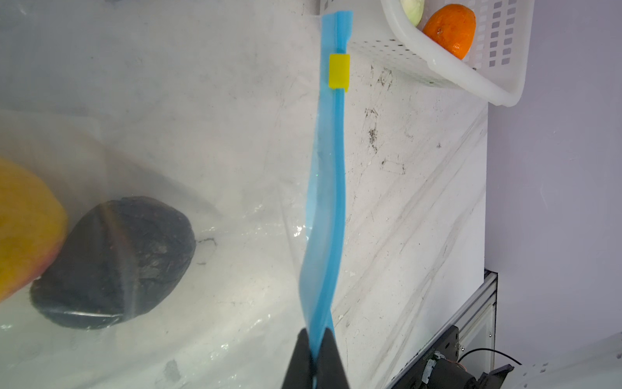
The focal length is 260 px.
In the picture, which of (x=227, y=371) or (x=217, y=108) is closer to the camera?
(x=217, y=108)

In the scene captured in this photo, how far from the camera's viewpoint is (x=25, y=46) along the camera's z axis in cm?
13.9

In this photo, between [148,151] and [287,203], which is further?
[287,203]

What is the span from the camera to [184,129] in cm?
18.7

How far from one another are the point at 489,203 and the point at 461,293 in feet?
0.71

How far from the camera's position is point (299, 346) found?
0.271 ft

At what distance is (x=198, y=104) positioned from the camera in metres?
0.19

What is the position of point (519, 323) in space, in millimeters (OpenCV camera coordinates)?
(494, 284, 605)

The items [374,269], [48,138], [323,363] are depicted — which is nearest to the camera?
[323,363]

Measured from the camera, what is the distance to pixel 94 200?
0.16 m

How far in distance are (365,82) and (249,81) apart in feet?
0.45

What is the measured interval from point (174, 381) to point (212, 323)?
4.3 cm

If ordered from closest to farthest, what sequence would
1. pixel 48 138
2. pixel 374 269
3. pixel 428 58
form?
1. pixel 48 138
2. pixel 428 58
3. pixel 374 269

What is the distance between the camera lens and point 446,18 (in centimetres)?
29.5

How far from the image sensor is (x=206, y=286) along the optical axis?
20.5 cm

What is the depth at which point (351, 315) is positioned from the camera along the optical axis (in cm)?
31.1

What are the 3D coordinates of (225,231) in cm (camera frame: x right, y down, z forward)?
(-6.8, 2.8, 21.0)

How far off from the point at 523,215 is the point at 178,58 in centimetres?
66.8

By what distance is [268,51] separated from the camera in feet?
0.71

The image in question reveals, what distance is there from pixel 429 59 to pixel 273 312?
232 mm

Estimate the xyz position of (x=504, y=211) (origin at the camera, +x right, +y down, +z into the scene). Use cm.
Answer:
(43.0, 3.5, 57.1)

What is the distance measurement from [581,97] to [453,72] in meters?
0.44

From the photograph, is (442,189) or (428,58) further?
(442,189)
